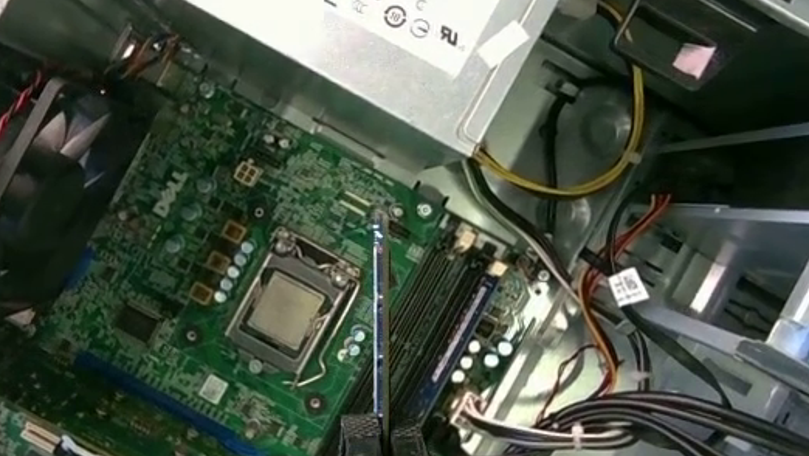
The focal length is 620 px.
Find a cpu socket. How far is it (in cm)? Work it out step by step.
Position in the image: (302, 290)
Edges: (266, 362), (322, 248)
Apparent size = √((322 - 266)² + (362 - 248)²) = 127 px
True size ≈ 6.6 cm
Depth = focal length · true size / apparent size = 620 · 6.6 / 127 = 32.2 cm
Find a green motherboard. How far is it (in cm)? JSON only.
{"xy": [202, 357], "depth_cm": 32.6}
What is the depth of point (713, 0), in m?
0.18
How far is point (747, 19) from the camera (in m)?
0.18
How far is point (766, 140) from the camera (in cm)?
24.7
